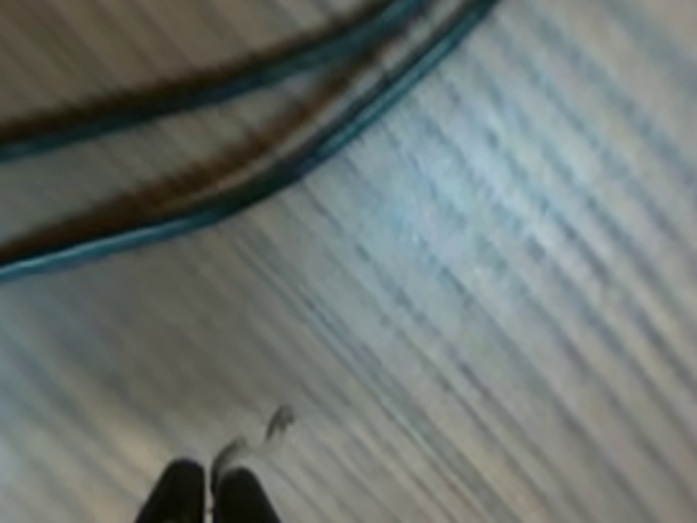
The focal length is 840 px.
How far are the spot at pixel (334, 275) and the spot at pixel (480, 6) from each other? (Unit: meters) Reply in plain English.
roughly 0.052 meters
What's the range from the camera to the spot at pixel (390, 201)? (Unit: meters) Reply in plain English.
The spot at pixel (390, 201) sits about 0.147 meters away.
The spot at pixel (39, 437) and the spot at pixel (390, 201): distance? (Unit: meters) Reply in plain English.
It comes to 0.077 meters.
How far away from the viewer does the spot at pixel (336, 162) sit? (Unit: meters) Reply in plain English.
The camera is 0.143 meters from the spot at pixel (336, 162).
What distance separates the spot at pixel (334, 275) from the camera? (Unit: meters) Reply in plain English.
About 0.150 meters.
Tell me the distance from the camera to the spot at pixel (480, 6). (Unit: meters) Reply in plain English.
About 0.139 meters.
